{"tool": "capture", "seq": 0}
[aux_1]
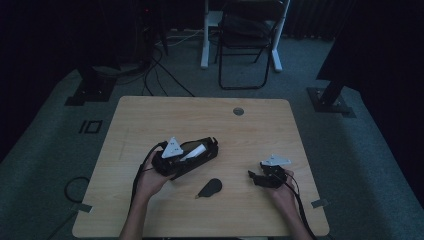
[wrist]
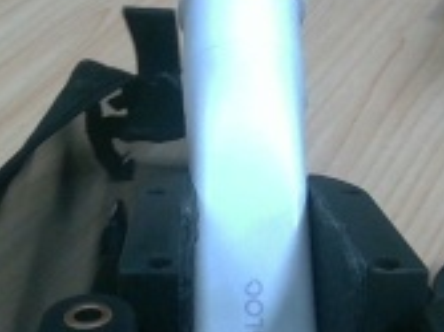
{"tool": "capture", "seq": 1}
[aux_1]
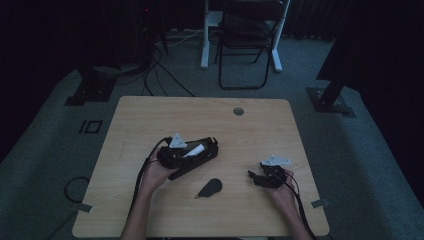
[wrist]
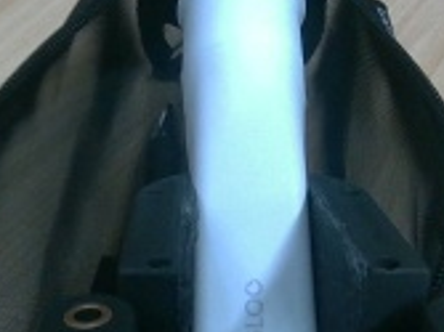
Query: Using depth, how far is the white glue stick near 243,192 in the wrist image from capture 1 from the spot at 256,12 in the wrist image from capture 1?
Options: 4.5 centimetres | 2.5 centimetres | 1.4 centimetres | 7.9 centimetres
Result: 4.5 centimetres
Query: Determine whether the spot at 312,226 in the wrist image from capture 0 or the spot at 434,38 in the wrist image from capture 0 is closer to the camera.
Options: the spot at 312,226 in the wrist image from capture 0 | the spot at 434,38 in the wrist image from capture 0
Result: the spot at 312,226 in the wrist image from capture 0
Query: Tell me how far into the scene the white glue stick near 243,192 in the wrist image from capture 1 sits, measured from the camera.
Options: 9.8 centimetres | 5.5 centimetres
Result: 9.8 centimetres
